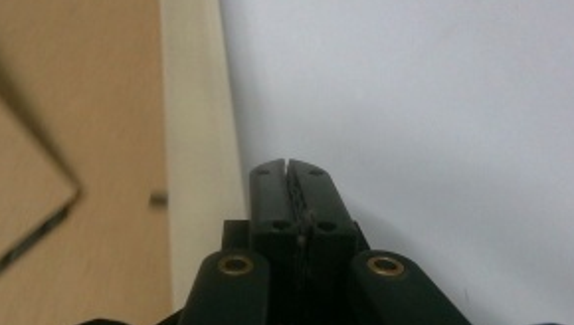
Q1. So how far away from us is point (14, 209) in this picture?
A1. Around 12.3 centimeters.

Q2. please estimate depth for point (46, 38)
A2. Around 16.6 centimeters.

Q3. Depth reading at point (153, 129)?
A3. Around 14.6 centimeters.

Q4. Give the depth of point (398, 288) relative to the camera.
A4. Around 6.7 centimeters.

Q5. From where this photo was taken, how far away is point (513, 211)?
A5. Around 14.4 centimeters.

Q6. Let me know the depth of point (450, 274).
A6. Around 13.4 centimeters.

